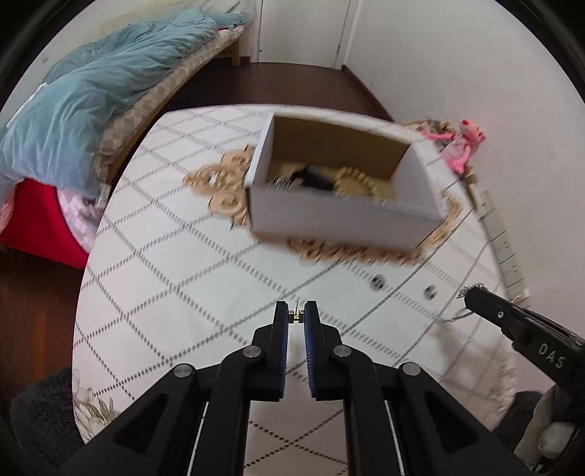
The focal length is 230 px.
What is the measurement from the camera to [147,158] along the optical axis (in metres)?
0.259

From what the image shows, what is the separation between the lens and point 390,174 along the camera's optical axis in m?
0.278

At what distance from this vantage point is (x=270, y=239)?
221 millimetres

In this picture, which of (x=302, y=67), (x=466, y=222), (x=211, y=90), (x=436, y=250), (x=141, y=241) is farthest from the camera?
(x=302, y=67)

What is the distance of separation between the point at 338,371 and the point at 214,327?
0.454ft

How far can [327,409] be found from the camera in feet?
0.497

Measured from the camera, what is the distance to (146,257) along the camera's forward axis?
0.193m

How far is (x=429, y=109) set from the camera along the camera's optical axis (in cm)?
80.1

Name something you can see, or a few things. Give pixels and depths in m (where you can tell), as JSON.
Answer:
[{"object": "chain", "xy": [453, 317]}, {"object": "open white cardboard box", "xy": [340, 220], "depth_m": 0.191}, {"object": "white quilted tabletop", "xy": [175, 278], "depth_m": 0.189}, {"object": "pink plush toy", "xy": [464, 147], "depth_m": 0.581}, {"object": "blue duvet", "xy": [91, 92]}]

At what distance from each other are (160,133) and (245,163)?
183 mm

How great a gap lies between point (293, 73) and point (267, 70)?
0.238 meters

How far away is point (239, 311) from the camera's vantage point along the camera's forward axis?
0.184 m

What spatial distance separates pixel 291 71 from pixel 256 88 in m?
0.576

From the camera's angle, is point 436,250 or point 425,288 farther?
point 436,250

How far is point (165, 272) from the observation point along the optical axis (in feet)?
0.621

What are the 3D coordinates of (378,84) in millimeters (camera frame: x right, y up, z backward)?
(613, 1190, -1217)

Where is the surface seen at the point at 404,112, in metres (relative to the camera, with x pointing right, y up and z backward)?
(0.641, 0.794, -1.017)

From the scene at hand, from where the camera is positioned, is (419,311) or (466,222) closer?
(419,311)
